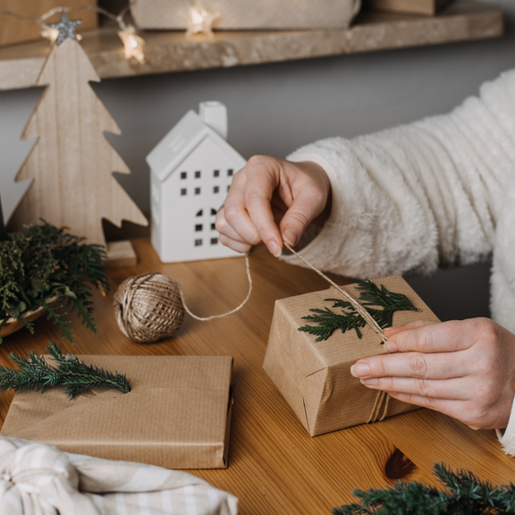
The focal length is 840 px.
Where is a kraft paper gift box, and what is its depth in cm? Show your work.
Pixel: (140, 414)
Edges: (4, 419), (232, 407)
Apparent size = sqrt((232 - 4)^2 + (419 - 407)^2) = 228 px
Physical size: about 20.3 cm
Distance = focal length * physical size / apparent size = 840 * 20.3 / 228 = 74.8 cm
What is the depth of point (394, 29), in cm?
129.5
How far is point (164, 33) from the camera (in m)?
1.231
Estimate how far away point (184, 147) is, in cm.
104.3
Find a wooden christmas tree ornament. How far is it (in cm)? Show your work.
Pixel: (72, 153)
Edges: (62, 43), (107, 265)
Apparent size = sqrt((107 - 62)^2 + (265 - 43)^2) = 227 px
Physical size: about 28.5 cm
Distance = focal length * physical size / apparent size = 840 * 28.5 / 227 = 105.5 cm
